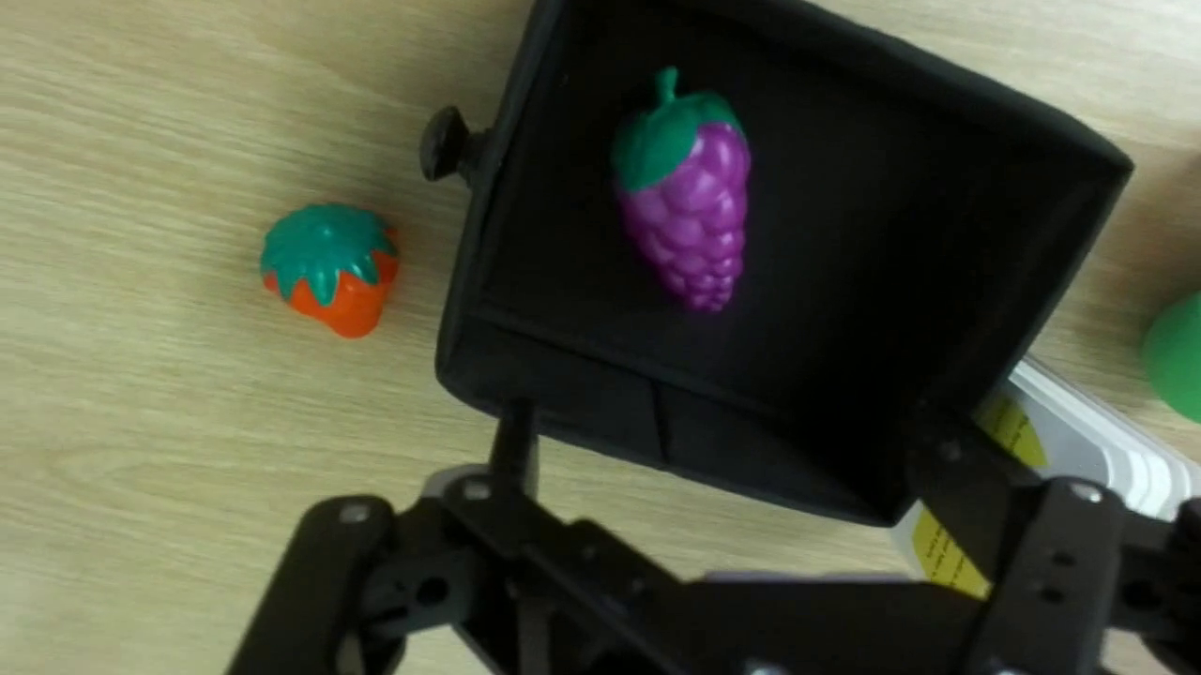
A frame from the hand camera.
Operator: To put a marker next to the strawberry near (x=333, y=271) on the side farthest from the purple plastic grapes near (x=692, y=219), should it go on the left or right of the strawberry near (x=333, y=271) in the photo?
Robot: left
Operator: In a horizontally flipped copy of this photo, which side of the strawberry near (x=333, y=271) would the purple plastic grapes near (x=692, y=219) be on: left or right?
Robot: left
